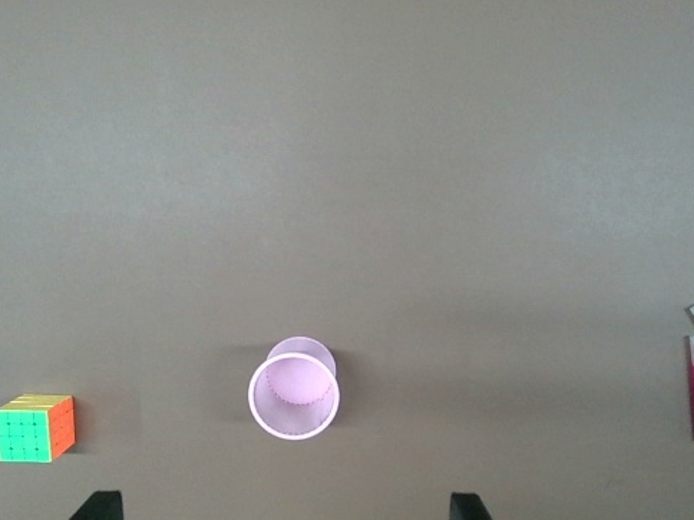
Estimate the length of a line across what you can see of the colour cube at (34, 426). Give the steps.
Physical size ≈ 7.9 cm
Endpoints: (34, 394), (34, 461)
Size in pixels = 461 - 394 = 67 px
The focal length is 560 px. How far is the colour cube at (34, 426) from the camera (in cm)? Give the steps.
Distance = focal length * physical size / size in pixels = 560 * 7.9 / 67 = 66.0 cm
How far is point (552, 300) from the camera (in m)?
0.629
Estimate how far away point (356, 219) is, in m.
0.623
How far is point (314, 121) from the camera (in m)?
0.609
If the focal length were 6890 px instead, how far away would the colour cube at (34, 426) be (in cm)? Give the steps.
Distance = focal length * physical size / size in pixels = 6890 * 7.9 / 67 = 812.4 cm
